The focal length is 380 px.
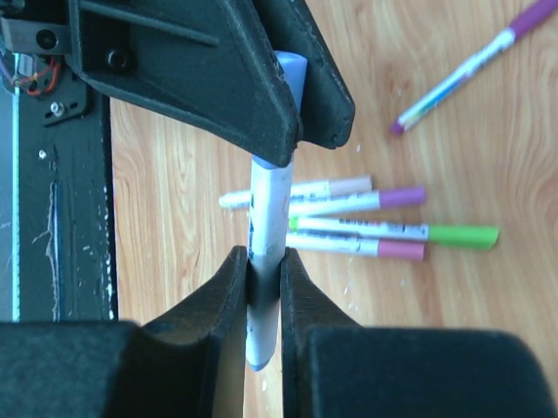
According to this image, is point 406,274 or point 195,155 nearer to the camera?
point 406,274

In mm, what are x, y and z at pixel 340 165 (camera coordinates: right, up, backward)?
(48, 34, -291)

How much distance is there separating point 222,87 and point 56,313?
363 millimetres

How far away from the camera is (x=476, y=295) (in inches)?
9.69

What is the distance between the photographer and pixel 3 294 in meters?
0.399

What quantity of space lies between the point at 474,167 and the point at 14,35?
0.258 m

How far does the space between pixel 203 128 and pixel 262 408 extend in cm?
25.1

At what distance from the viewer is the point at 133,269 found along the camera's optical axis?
0.347 metres

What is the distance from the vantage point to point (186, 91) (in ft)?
0.355

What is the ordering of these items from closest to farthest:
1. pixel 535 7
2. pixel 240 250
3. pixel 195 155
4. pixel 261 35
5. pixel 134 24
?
pixel 261 35 < pixel 134 24 < pixel 240 250 < pixel 535 7 < pixel 195 155

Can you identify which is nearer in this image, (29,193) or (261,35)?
(261,35)

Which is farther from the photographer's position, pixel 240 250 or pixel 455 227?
pixel 455 227

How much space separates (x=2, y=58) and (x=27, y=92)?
8.0 cm

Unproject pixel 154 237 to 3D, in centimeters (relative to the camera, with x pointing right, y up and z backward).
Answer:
(-11.2, -2.6, -34.4)

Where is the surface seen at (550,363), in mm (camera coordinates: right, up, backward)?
(165, -94, -227)

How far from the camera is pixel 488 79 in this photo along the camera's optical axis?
261 mm

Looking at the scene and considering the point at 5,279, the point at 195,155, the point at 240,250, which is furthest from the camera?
the point at 5,279

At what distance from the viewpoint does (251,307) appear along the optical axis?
134mm

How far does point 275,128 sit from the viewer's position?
9.0 cm

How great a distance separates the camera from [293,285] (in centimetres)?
10.3

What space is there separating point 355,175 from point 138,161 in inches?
8.18

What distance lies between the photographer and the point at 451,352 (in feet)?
0.105

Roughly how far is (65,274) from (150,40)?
1.094 feet
